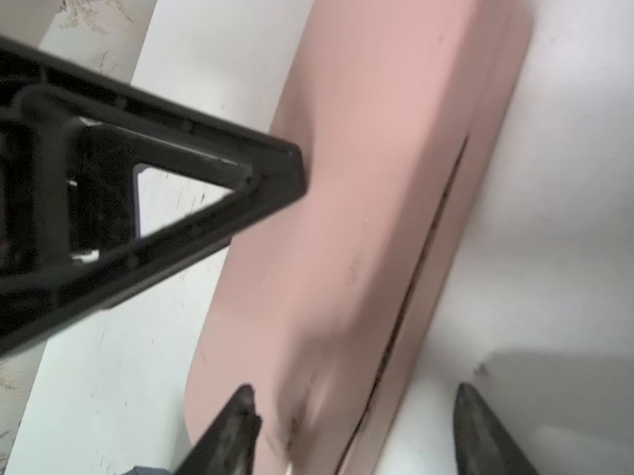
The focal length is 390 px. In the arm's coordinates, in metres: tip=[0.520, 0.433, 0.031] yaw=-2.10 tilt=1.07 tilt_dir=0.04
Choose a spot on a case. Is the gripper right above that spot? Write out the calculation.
Case: pixel (389, 140)
Spot straight below the gripper: (346, 406)
Gap right in the image ≈ 0.023 m
Gap up in the image ≈ 0.056 m
Image right, in the arm's axes = (cos(yaw), sin(yaw)) = (cos(-2.10), sin(-2.10)) = (-0.505, -0.863)
Image up, in the arm's axes = (-sin(yaw), cos(yaw)) = (0.863, -0.505)
Move = gap right · image right + gap up · image up = 0.023 · (-0.505, -0.863) + 0.056 · (0.863, -0.505) = (0.037, -0.048) m
Goal = tip + move = (0.520, 0.433) + (0.037, -0.048) = (0.557, 0.385) m
Length of the move = √(0.037² + (-0.048)²) = 0.061 m
Lined up (within 0.02 m)? 0.061 ≥ 0.02, so no
